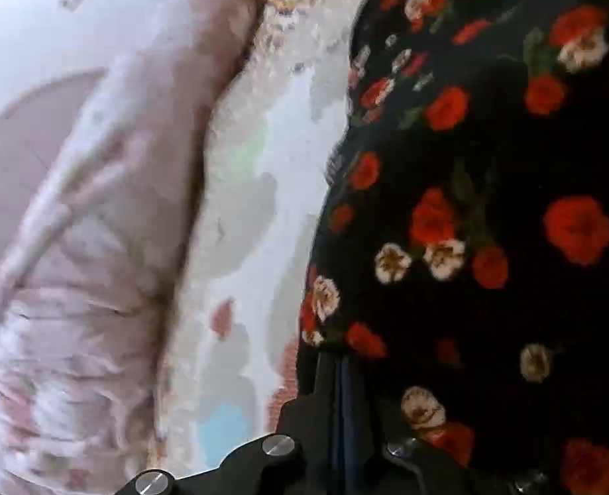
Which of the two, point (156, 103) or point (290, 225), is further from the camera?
Point (156, 103)
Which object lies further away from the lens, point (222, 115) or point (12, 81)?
Point (12, 81)
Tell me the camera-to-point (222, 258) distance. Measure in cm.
Roughly 42.6 cm
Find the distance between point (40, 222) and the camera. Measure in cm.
Roughly 47.4 cm
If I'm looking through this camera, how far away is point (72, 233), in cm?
Roughly 49.2 cm
